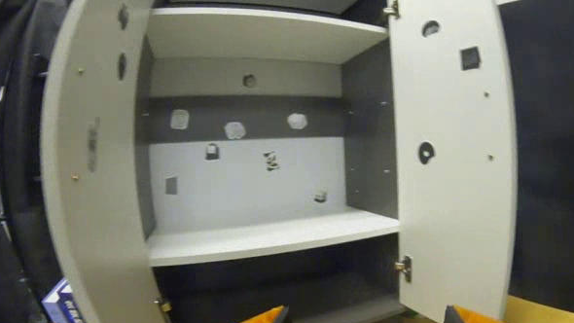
- What's the camera's distance to point (276, 115)?
- 75.2 cm
- Quick one: point (556, 196) nearer the lens than point (353, 11)?
- no
- How far is point (551, 206) located from point (340, 73)?
- 96.3 cm
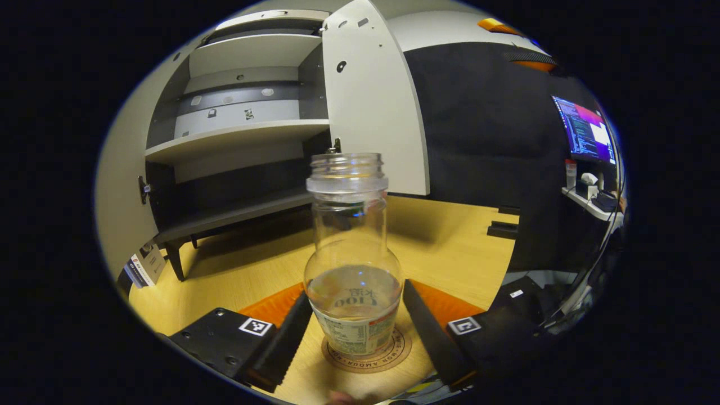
- What's the camera's distance to point (394, 223)?
- 46.5 cm
- Quick one: point (308, 234) nearer the lens than point (356, 315)?
- no
- How far is point (276, 205) located from point (308, 234)?
- 17.5 cm
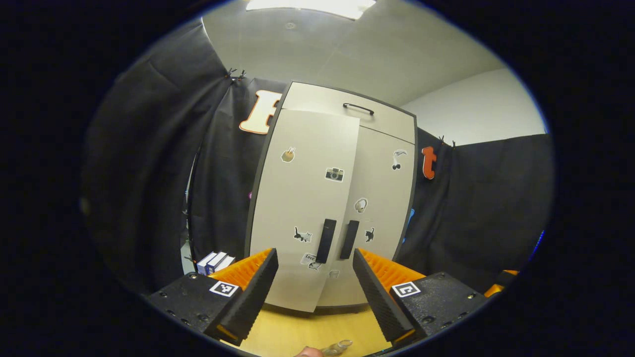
- What's the camera's distance to point (245, 119)?
- 72.4 cm
- Quick one: point (277, 116) nearer the lens than point (195, 181)?
- yes
- How far is point (277, 116) located from point (195, 181)?
- 59.4 cm
